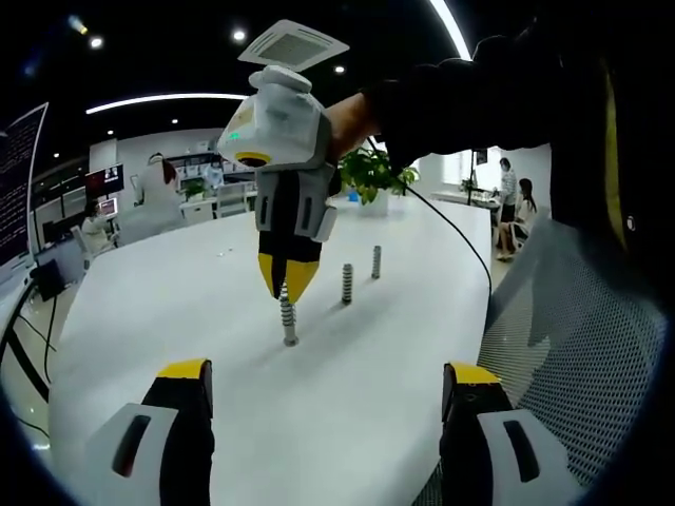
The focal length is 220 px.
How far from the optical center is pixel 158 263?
0.490m

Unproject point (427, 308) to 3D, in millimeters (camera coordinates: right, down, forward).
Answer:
(139, 70, 303)

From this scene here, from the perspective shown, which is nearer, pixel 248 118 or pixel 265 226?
pixel 248 118

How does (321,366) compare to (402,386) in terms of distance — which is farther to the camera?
(321,366)

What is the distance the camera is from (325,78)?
121.84 inches

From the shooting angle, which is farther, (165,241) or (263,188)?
(165,241)

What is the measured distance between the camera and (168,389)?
61 mm

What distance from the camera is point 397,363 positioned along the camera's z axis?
0.211m

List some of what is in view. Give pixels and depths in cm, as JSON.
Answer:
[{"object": "spring", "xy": [283, 299], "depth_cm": 22.1}]

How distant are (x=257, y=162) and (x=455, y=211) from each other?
1.362 m

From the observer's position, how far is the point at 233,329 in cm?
26.2

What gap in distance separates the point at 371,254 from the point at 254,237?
38.5 centimetres

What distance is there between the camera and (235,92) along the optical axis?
282.8 centimetres

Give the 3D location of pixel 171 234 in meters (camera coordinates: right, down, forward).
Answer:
(-0.735, -0.120, 0.816)

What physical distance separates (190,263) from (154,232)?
107.3cm

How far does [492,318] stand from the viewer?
27.9 centimetres

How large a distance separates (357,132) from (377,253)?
0.241m

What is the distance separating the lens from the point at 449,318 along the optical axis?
275mm
